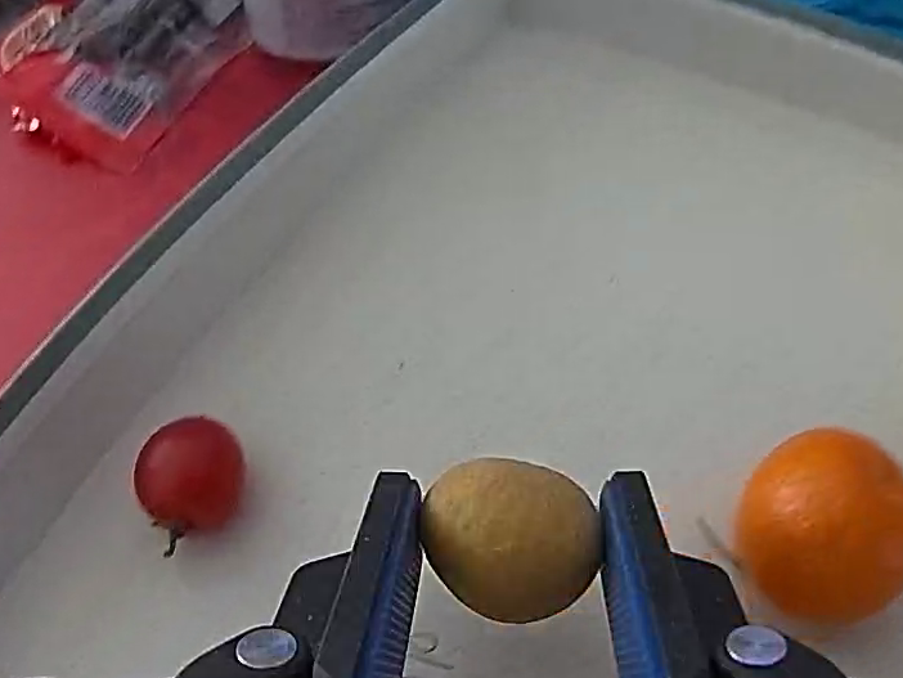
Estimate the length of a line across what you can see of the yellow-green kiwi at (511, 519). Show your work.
Physical span ≈ 2.4 cm
Edge pixels: (511, 458), (511, 624)
Span in the image = 624 - 458 = 166 px
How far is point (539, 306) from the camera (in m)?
0.181
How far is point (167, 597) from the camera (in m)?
0.133
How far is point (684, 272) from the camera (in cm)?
18.9
